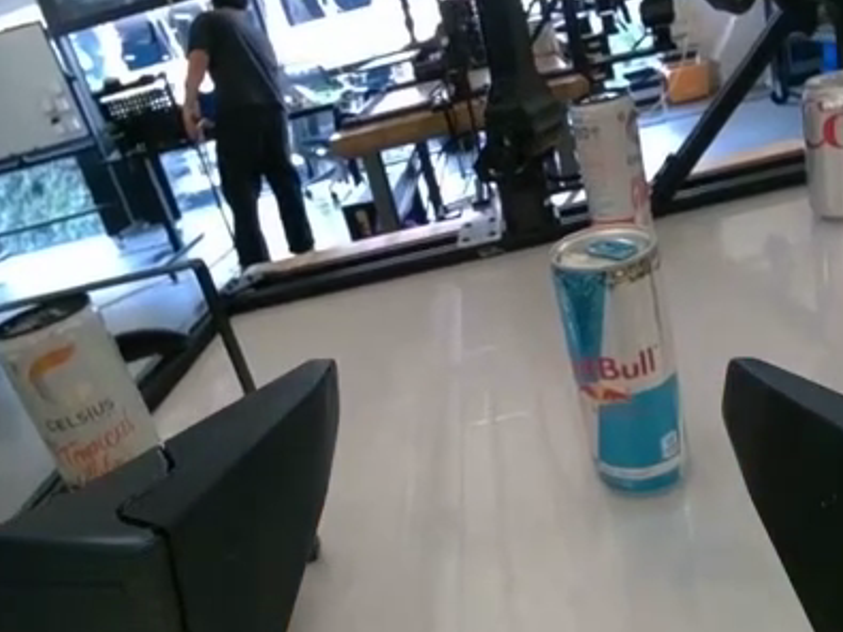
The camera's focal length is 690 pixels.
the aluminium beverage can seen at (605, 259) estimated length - 0.138 metres
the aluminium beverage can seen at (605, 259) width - 0.051 metres
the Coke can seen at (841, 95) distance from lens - 0.593 metres
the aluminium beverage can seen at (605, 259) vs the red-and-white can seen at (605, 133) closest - the aluminium beverage can
